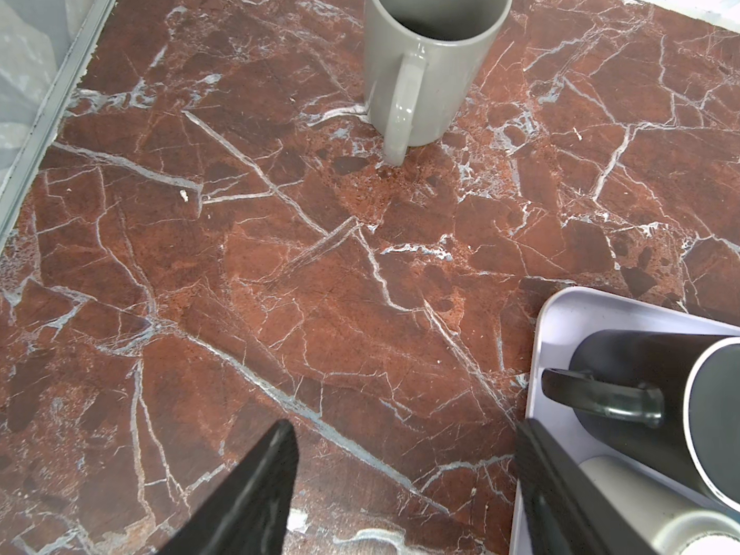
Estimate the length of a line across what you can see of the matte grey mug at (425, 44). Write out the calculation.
Actual size ≈ 7.1 cm
Edge pixels: (365, 44), (490, 44)
Size in pixels = 490 - 365 = 125 px
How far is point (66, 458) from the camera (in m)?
0.22
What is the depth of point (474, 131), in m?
0.30
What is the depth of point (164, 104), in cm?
26.9
